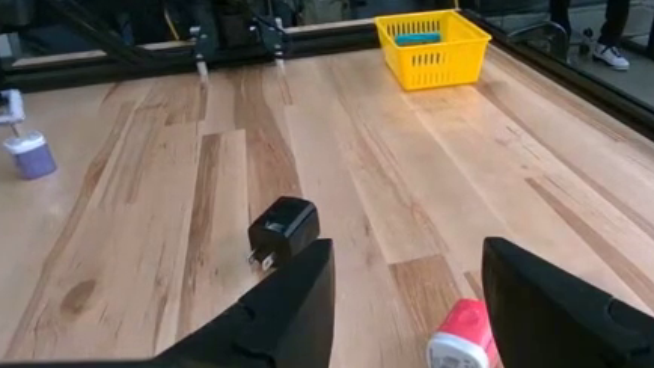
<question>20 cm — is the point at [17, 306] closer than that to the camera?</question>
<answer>no</answer>
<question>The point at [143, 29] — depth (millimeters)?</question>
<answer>1204</answer>
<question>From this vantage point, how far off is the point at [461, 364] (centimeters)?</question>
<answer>21.9</answer>
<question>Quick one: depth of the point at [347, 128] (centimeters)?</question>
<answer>51.7</answer>
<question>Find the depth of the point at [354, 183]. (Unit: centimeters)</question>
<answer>41.9</answer>
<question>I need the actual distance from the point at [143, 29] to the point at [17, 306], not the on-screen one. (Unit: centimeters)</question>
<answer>101.2</answer>
